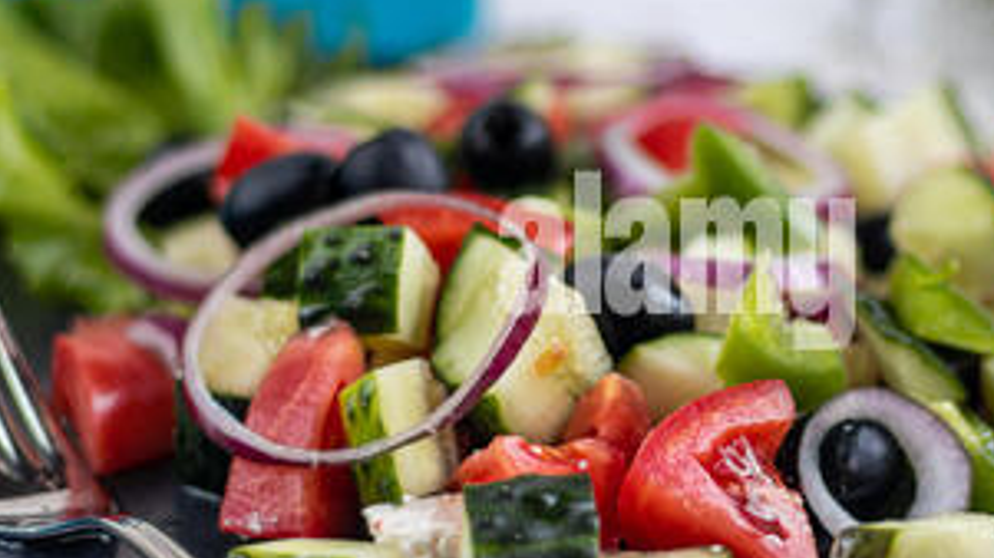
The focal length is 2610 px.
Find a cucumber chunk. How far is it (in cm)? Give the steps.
Position in the image: (539, 358)
Edges: (460, 249), (566, 420)
Span in pixels = √((566 - 460)² + (420 - 249)²) = 201 px
Real span ≈ 3.2 cm
Distance from the camera = focal length × real span / span in pixels = 2610 × 3.2 / 201 = 41.6 cm
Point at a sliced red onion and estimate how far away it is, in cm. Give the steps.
Position in the image: (388, 444)
Edges: (183, 391), (546, 275)
Span in pixels = √((546 - 183)² + (391 - 275)²) = 381 px
Real span ≈ 5.9 cm
Distance from the camera = focal length × real span / span in pixels = 2610 × 5.9 / 381 = 40.4 cm
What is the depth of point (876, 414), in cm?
40.7
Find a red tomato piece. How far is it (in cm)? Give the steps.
Position in the image: (298, 424)
Edges: (275, 536), (335, 325)
Span in pixels = √((335 - 275)² + (536 - 325)²) = 219 px
Real span ≈ 3.4 cm
Distance from the camera = focal length × real span / span in pixels = 2610 × 3.4 / 219 = 40.5 cm
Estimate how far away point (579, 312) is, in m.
0.417
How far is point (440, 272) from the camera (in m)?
0.435
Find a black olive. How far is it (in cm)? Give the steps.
Position in the image: (629, 298)
Edges: (569, 269), (688, 331)
Span in pixels = √((688 - 569)² + (331 - 269)²) = 134 px
Real span ≈ 2.2 cm
Distance from the camera = focal length × real span / span in pixels = 2610 × 2.2 / 134 = 42.9 cm
